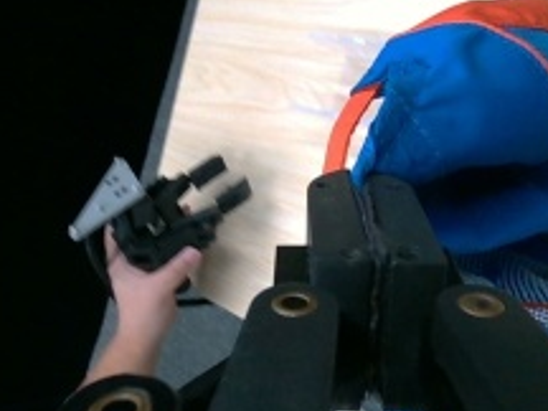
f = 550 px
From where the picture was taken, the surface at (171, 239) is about 524 millimetres away.
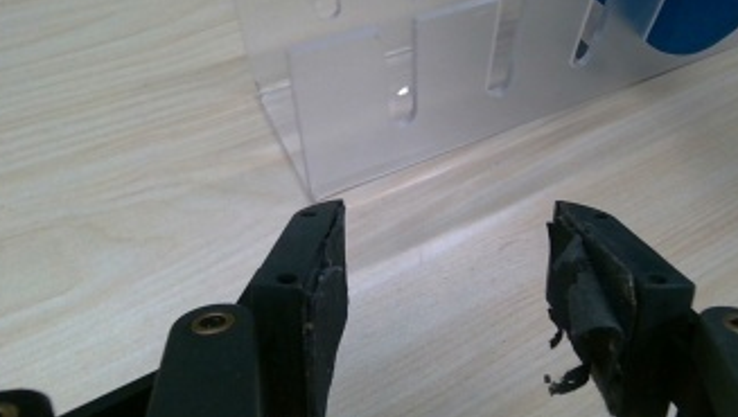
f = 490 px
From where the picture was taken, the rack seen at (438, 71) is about 154 millimetres away.
